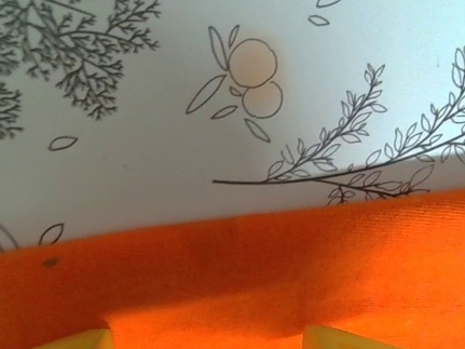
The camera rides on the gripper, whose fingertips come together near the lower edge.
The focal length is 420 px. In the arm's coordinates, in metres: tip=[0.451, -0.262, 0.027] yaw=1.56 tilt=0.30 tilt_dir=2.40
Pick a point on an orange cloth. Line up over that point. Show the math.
Orange cloth: at (207, 304)
Where the gripper would land: (204, 337)
Offset right in the picture ≈ 0.001 m
Offset up in the picture ≈ 0.009 m
Picture right, in the arm's axes = (cos(yaw), sin(yaw)) = (cos(1.56), sin(1.56)) = (0.011, 1.000)
Picture up, in the arm's axes = (-sin(yaw), cos(yaw)) = (-1.000, 0.011)
Move = offset right × picture right + offset up × picture up = 0.001 × (0.011, 1.000) + 0.009 × (-1.000, 0.011) = (-0.009, 0.001) m
Target = tip + move = (0.451, -0.262) + (-0.009, 0.001) = (0.442, -0.261) m
Length of the move = √((-0.009)² + 0.001²) = 0.009 m
Lined up to begin with (within 0.02 m)? 0.009 < 0.02, so yes
